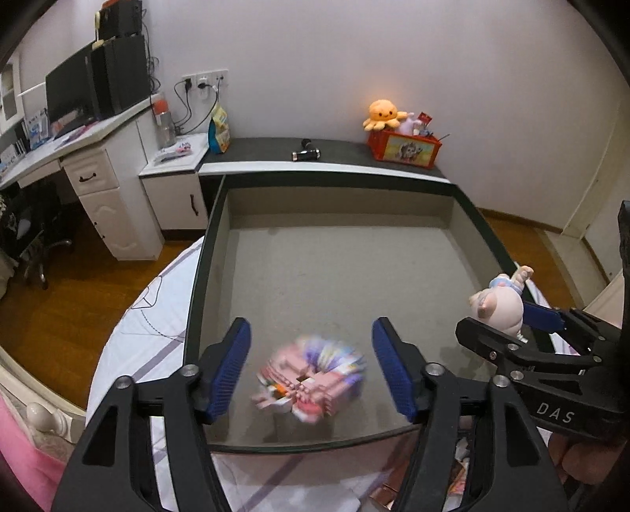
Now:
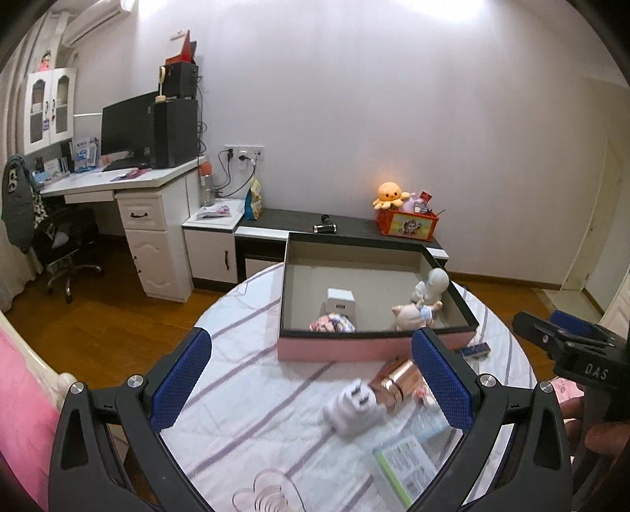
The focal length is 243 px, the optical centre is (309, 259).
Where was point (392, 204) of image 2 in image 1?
[386, 124]
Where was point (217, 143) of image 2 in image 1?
[173, 76]
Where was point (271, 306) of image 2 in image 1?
hidden
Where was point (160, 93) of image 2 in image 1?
[97, 39]
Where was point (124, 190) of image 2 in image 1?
[69, 155]
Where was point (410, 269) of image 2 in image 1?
[435, 222]
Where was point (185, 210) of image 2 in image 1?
[141, 158]
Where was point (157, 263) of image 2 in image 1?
[118, 224]
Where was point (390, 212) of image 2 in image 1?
[385, 134]
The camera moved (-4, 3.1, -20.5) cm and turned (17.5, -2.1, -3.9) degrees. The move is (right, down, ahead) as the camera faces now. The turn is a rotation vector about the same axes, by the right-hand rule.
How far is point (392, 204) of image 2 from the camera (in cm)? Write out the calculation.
Same point in image 1: (386, 124)
Lens distortion: too large to triangulate
Depth ≈ 126.6 cm
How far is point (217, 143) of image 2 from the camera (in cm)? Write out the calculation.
Same point in image 1: (173, 76)
Lens distortion: too large to triangulate
Depth ≈ 129.6 cm
